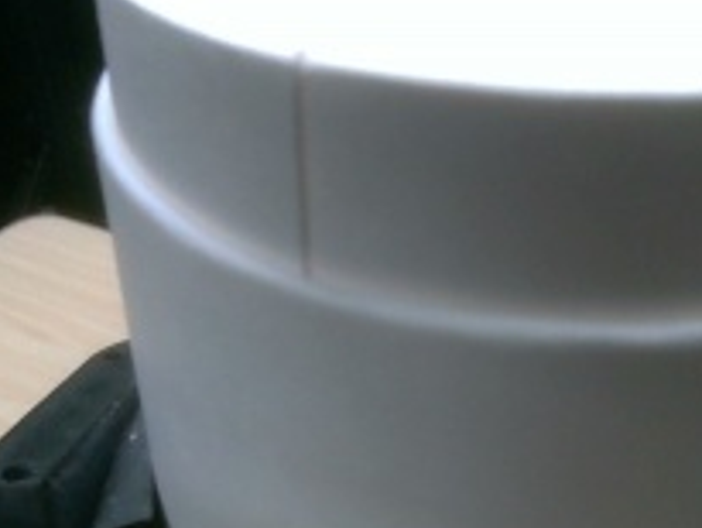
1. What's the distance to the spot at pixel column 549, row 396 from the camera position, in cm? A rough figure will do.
4 centimetres.
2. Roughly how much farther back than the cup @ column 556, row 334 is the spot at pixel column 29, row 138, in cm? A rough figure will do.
131 centimetres.
